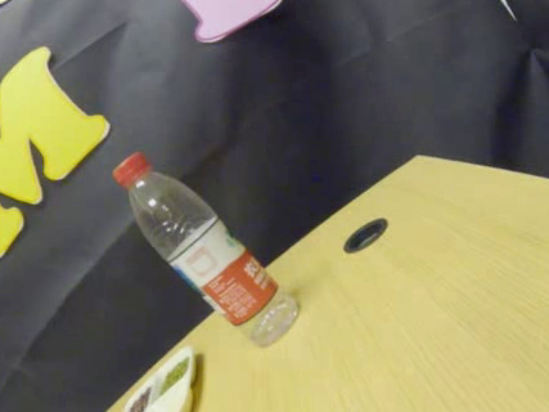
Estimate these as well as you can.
the spot at pixel (215, 74) depth value ... 0.708 m
estimated depth of the spot at pixel (403, 264) ... 0.358 m
viewer distance to the spot at pixel (410, 57) ... 0.716 m
the spot at pixel (431, 374) camera range ... 0.206 m
real distance the spot at pixel (413, 317) to the spot at pixel (431, 374) ... 0.068 m
more distant: the spot at pixel (466, 370) or the spot at pixel (192, 403) ... The spot at pixel (192, 403)
measured distance the spot at pixel (192, 403) to the spot at pixel (410, 57) ... 0.725 m
estimated depth of the spot at pixel (413, 317) ... 0.270 m
